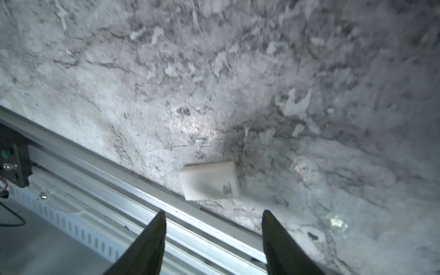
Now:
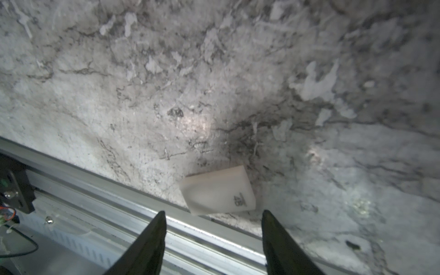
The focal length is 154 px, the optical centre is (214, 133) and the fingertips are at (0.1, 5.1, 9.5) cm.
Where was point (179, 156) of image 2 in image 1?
[181, 148]
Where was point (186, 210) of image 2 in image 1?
[180, 196]
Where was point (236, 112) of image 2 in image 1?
[233, 117]
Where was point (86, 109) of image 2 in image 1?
[103, 97]
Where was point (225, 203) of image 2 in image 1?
[215, 192]
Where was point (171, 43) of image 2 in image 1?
[189, 56]
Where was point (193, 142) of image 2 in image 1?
[195, 137]
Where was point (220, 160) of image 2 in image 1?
[215, 155]
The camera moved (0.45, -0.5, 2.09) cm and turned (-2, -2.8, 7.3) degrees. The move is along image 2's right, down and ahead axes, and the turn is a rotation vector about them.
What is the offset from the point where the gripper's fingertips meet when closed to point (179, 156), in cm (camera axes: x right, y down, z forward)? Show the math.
Same point in image 1: (181, 148)
Lens distortion: small, but non-square pixels can throw off triangulation
Estimated depth ≈ 10.6 cm
Right of the camera = (x − centre x) × depth / focal length = (179 − 214) × 10.6 / 154 = -2.4 cm
Down from the camera = (y − centre y) × depth / focal length = (156 − 133) × 10.6 / 154 = 1.6 cm
Offset = (right, down, depth) − fingertips = (-2.4, 1.6, 10.6) − (0.1, 5.1, 9.5) = (-2.5, -3.5, 1.1) cm
Between the fingers? no
